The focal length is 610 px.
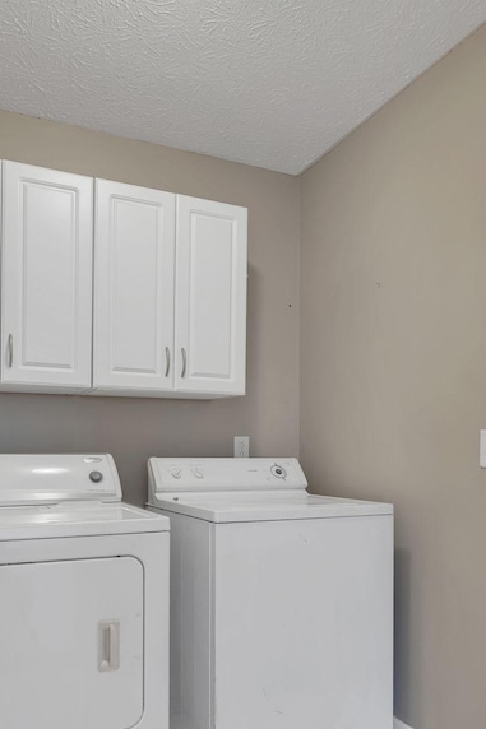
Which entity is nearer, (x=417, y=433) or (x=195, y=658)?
(x=195, y=658)

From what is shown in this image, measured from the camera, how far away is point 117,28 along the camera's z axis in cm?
206

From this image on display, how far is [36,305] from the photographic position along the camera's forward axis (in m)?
2.13

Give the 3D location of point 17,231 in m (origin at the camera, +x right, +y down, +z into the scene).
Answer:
(-0.77, -0.44, 2.12)

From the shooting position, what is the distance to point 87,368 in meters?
2.18

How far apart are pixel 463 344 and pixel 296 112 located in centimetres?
116

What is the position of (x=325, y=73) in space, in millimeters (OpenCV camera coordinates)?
(280, -993, 2332)

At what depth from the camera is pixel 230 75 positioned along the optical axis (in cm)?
233

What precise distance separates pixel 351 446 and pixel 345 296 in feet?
2.09

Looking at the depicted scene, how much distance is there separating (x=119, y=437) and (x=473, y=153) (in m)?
1.61

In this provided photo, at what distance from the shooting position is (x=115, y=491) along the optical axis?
2219 mm

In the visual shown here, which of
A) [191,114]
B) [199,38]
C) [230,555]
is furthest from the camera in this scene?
[191,114]

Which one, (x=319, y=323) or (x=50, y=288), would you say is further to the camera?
(x=319, y=323)

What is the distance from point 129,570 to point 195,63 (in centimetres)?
171

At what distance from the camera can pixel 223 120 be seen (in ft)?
8.53

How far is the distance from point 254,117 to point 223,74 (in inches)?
11.8

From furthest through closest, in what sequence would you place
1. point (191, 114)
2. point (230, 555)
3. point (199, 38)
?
point (191, 114)
point (199, 38)
point (230, 555)

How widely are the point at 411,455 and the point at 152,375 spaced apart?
0.99m

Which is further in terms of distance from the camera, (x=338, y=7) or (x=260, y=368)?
(x=260, y=368)

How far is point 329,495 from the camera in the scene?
262cm

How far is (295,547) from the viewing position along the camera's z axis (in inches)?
74.1

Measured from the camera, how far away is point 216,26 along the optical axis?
2073mm

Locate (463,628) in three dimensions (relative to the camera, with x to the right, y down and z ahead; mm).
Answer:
(709, 853, 1893)
